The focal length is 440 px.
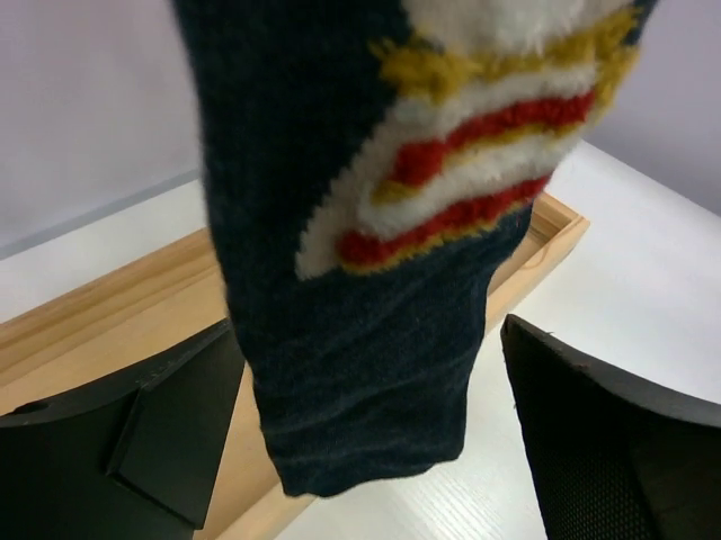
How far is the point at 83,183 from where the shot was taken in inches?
17.91

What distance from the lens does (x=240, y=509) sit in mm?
302

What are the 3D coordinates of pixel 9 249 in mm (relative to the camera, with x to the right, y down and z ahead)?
(-351, -21, 428)

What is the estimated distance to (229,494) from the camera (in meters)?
0.308

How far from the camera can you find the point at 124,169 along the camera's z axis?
1.561ft

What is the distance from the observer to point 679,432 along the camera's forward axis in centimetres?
6.2

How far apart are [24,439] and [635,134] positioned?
797 millimetres

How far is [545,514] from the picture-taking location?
111mm

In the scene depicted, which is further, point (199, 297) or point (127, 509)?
point (199, 297)

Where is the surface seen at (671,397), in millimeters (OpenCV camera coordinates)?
(57, 24, 81)

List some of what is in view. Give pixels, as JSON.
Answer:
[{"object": "sock", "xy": [361, 281]}]

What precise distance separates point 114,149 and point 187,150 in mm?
83

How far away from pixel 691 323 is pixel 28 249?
2.267 feet

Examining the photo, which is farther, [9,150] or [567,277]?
[567,277]

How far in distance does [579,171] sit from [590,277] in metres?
0.209

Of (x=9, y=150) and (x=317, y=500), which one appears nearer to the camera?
(x=317, y=500)

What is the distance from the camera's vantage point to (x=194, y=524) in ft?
0.359

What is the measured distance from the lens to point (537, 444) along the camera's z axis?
0.383 ft
